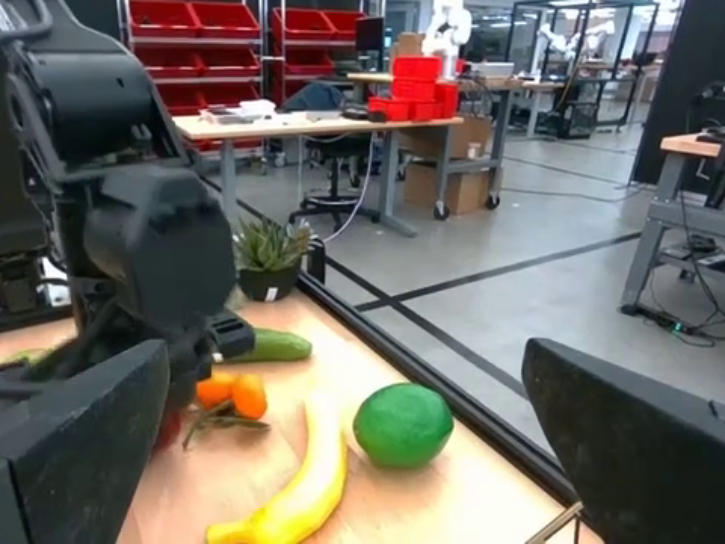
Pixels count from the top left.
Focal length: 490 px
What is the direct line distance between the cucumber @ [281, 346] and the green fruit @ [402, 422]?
0.190 m
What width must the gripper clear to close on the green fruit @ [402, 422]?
0.080 m
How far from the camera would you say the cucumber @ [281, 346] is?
0.548 m
